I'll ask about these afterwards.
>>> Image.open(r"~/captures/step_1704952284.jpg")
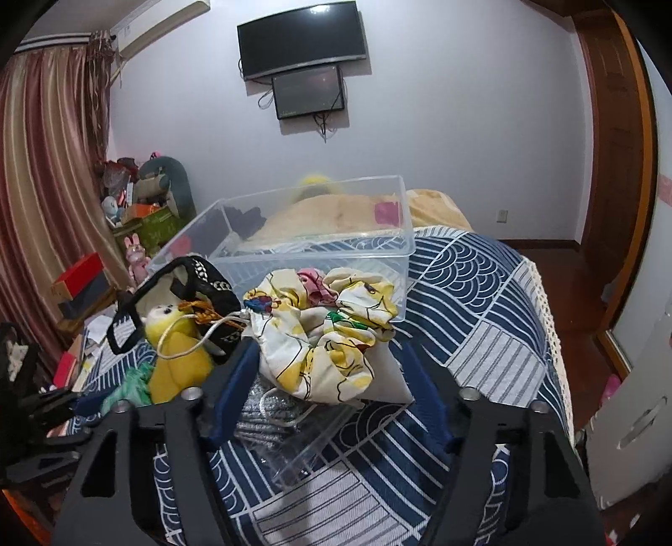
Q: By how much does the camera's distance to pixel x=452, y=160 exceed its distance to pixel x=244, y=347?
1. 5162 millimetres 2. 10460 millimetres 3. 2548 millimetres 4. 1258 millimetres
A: 4
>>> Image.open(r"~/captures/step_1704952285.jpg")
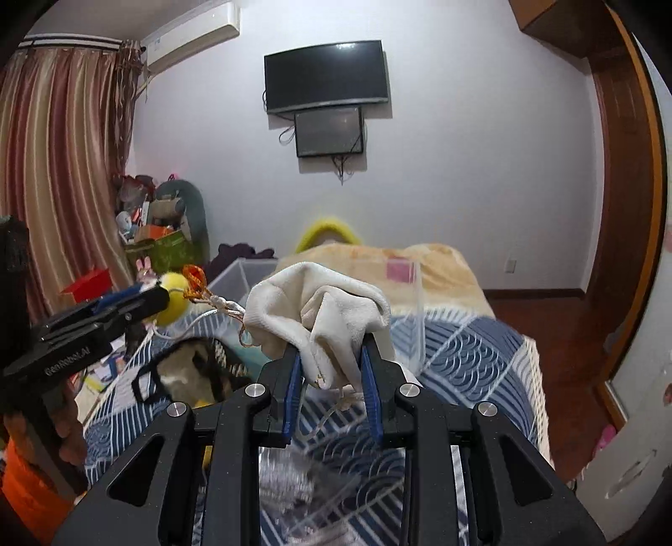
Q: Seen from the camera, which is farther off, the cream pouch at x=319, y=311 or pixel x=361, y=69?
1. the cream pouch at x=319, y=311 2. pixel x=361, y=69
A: 2
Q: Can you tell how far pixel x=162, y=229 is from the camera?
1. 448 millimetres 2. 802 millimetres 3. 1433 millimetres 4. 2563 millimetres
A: 3
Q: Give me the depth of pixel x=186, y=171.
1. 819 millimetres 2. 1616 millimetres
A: 2
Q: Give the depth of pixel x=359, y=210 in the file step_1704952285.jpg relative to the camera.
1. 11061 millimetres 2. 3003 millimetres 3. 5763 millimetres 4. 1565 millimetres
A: 4
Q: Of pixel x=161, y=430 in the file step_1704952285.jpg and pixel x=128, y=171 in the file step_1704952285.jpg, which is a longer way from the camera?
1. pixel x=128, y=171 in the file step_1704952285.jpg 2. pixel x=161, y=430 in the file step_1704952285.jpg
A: 1
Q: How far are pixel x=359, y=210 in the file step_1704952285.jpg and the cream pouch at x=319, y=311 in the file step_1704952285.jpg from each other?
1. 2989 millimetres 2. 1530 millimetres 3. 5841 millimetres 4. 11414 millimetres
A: 2
